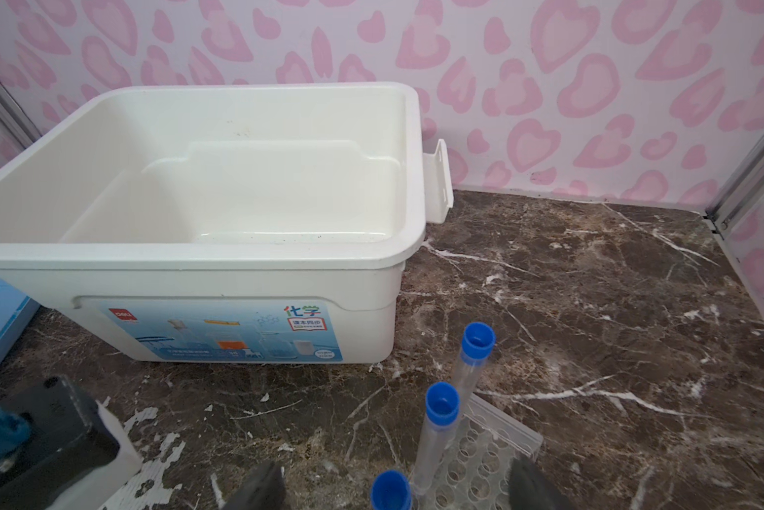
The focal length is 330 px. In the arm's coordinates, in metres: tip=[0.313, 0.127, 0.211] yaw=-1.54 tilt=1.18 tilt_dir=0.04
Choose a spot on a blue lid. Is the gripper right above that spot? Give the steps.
Blue lid: pixel (391, 498)
Going straight down, the gripper lands at: (394, 507)
Offset right in the picture ~ -0.001 m
Offset up in the picture ~ 0.003 m
Picture right, in the arm's axes = (cos(yaw), sin(yaw)) = (cos(-1.54), sin(-1.54)) = (0.031, -1.000)
Picture up, in the arm's axes = (-sin(yaw), cos(yaw)) = (1.000, 0.031)
Move = offset right * picture right + offset up * picture up = -0.001 * (0.031, -1.000) + 0.003 * (1.000, 0.031) = (0.003, 0.001) m
Goal = tip + move = (0.313, 0.127) + (0.003, 0.001) = (0.316, 0.128) m
Distance to move = sqrt(0.003**2 + 0.001**2) = 0.003 m
Lined up (within 0.02 m)? 0.003 < 0.02, so yes
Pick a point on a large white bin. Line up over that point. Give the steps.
Large white bin: pixel (213, 220)
Going straight down, the gripper lands at: (394, 507)
Offset right in the picture ~ -0.238 m
Offset up in the picture ~ 0.330 m
Picture right, in the arm's axes = (cos(yaw), sin(yaw)) = (cos(-1.54), sin(-1.54)) = (0.031, -1.000)
Picture up, in the arm's axes = (-sin(yaw), cos(yaw)) = (1.000, 0.031)
Move = offset right * picture right + offset up * picture up = -0.238 * (0.031, -1.000) + 0.330 * (1.000, 0.031) = (0.323, 0.248) m
Goal = tip + move = (0.313, 0.127) + (0.323, 0.248) = (0.636, 0.375) m
Distance to move = sqrt(0.323**2 + 0.248**2) = 0.407 m
Lined up before the move (within 0.02 m)? 0.407 >= 0.02, so no
